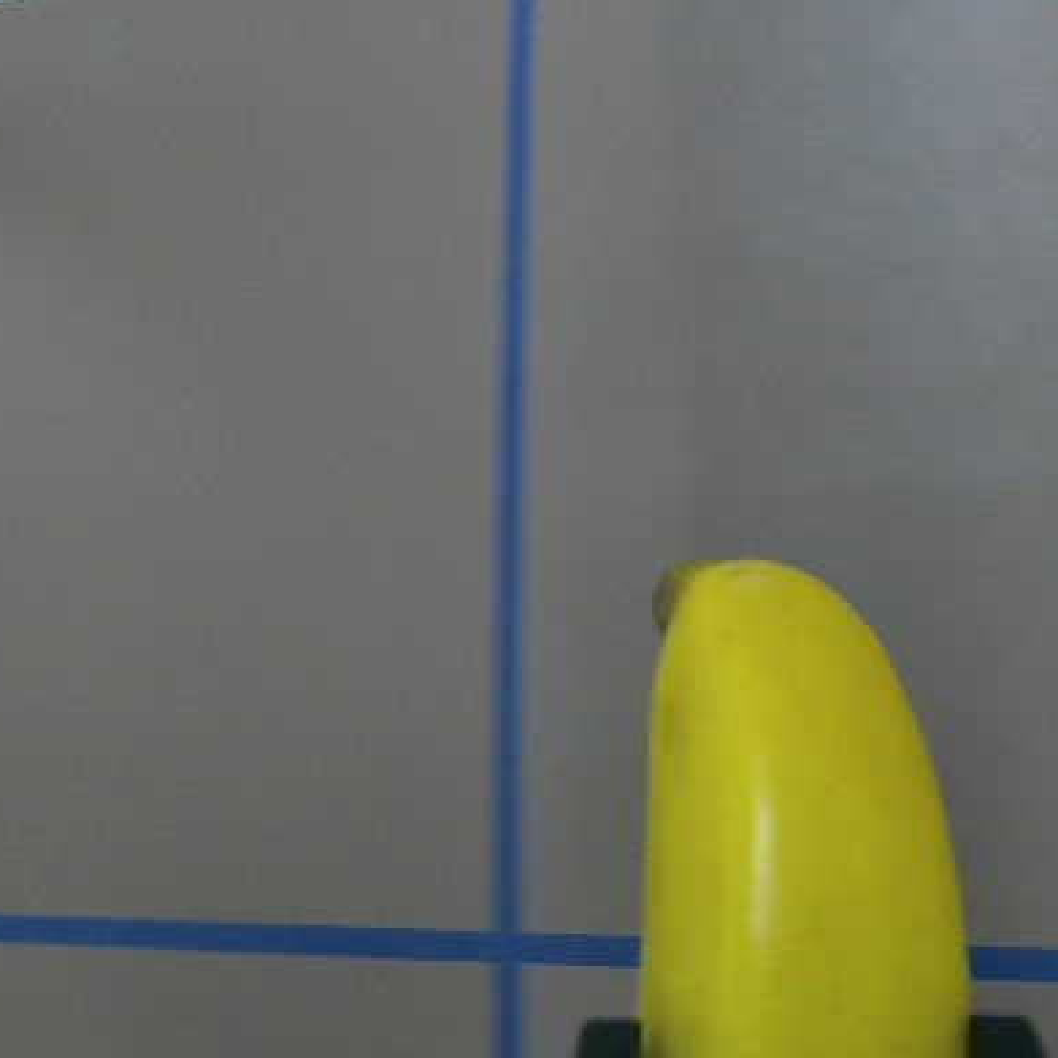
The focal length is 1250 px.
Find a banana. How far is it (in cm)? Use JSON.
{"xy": [799, 921], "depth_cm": 14.0}
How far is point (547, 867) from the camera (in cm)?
44.0
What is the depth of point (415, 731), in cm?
46.5
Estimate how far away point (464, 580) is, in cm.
47.4
